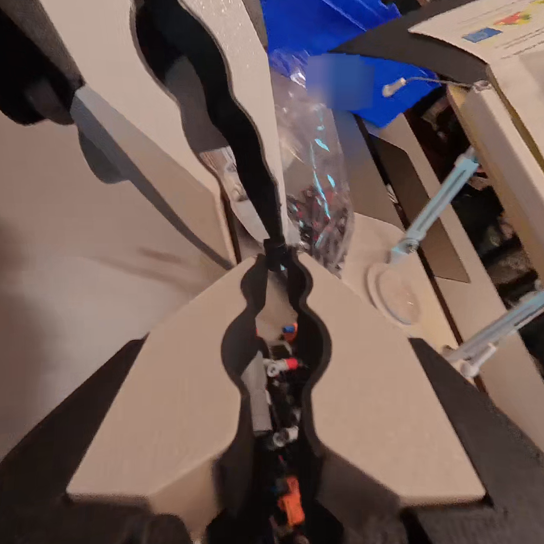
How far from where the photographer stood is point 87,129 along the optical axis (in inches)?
4.87

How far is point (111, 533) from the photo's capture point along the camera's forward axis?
0.057m

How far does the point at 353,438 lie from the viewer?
7.0cm

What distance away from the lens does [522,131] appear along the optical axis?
1.056 feet

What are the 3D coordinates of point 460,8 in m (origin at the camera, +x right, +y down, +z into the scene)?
(0.208, -0.286, 0.483)

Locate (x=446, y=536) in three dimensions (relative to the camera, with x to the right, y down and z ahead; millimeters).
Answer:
(24, 37, 56)

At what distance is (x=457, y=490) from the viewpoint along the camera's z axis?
0.062 metres

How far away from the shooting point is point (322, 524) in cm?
23.1

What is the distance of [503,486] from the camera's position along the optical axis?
62 millimetres

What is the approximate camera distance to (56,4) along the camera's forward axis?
114 millimetres

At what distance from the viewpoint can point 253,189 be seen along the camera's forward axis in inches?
5.96
